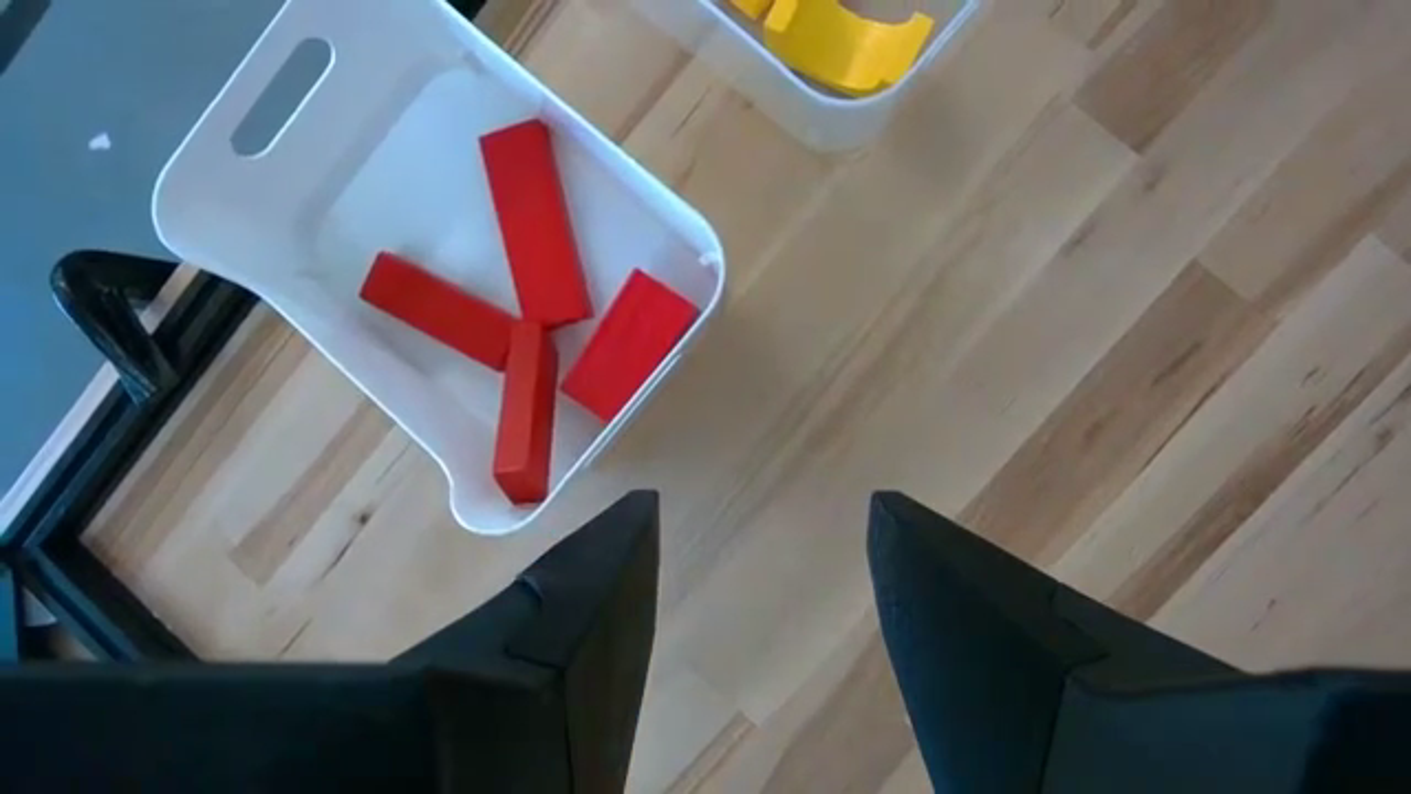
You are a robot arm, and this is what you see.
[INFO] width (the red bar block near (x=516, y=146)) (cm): 3
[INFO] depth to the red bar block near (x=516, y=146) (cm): 32
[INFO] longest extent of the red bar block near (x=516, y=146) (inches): 4
